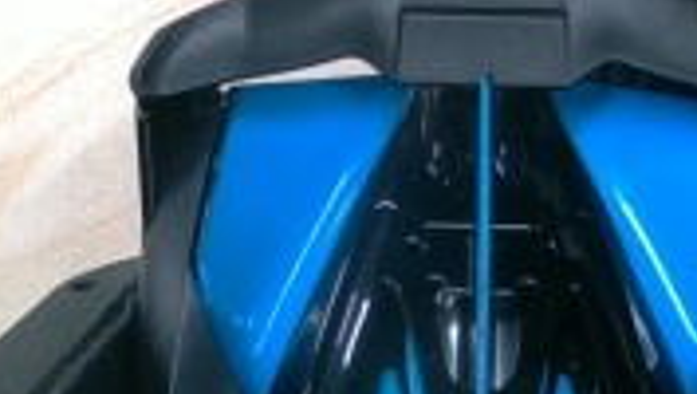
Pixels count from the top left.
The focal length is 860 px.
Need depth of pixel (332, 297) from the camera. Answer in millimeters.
76mm.
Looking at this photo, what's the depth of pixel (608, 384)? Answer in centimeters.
7.2cm.
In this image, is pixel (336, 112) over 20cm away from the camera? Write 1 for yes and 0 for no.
0
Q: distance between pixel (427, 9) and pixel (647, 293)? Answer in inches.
1.3in.
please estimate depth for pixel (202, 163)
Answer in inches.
3.2in.
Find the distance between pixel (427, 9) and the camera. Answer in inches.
3.1in.
